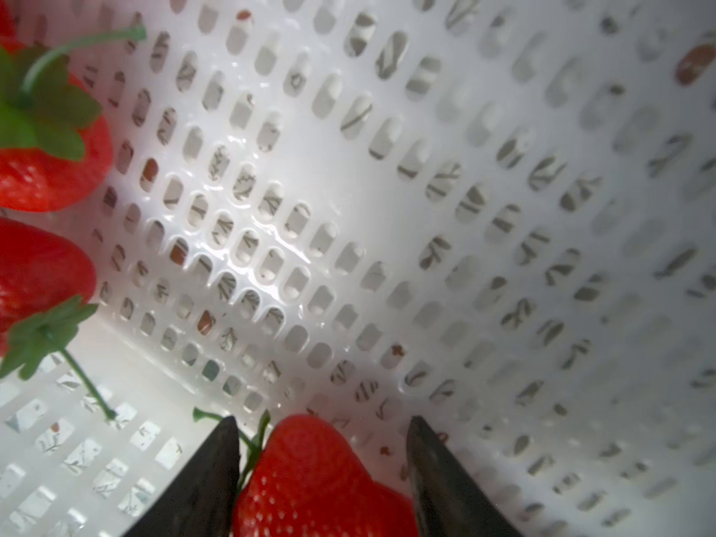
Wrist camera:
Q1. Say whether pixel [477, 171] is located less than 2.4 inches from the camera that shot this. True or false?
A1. False

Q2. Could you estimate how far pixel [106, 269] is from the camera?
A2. I'd estimate 105 millimeters.

